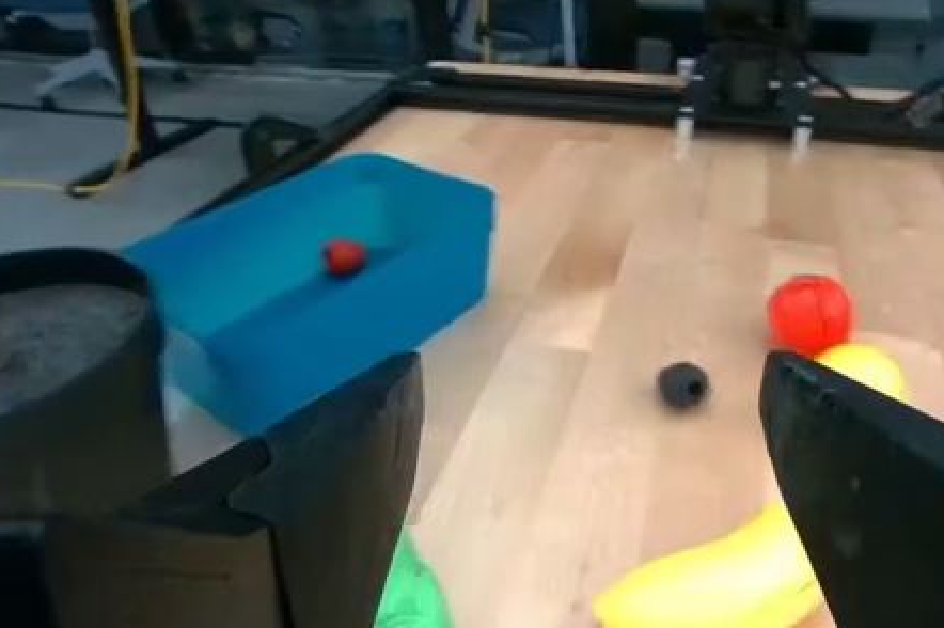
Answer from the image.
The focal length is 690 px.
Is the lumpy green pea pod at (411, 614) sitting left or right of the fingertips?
left

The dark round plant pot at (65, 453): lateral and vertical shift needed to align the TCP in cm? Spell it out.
seventeen centimetres left, eight centimetres down

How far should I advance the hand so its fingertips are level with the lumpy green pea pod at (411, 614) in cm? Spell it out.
eight centimetres

